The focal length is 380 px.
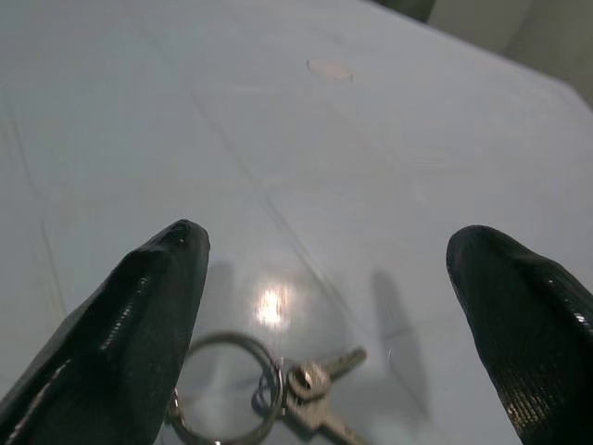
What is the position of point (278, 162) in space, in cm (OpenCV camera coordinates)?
(-1.0, -3.6, 25.1)

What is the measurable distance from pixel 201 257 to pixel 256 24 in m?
0.40

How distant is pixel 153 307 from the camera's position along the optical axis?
0.221 ft

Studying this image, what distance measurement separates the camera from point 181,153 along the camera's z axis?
230 millimetres

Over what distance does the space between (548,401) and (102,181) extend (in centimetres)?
20.0

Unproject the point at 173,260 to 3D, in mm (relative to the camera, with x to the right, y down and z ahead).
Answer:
(-25, 9, 78)

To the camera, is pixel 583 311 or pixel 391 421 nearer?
pixel 583 311

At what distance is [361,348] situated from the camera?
6.61 inches

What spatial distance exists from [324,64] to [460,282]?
35.3 centimetres

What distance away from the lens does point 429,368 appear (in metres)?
0.17

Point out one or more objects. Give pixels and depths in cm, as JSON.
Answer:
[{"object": "keys", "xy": [279, 394], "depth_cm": 14.4}]

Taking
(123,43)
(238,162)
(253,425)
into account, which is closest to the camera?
(253,425)

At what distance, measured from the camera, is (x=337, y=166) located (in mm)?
267

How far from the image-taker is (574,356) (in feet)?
0.20

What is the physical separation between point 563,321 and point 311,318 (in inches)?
4.66

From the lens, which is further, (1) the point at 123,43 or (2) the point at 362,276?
(1) the point at 123,43

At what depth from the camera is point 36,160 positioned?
194 millimetres

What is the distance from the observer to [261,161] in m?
0.25
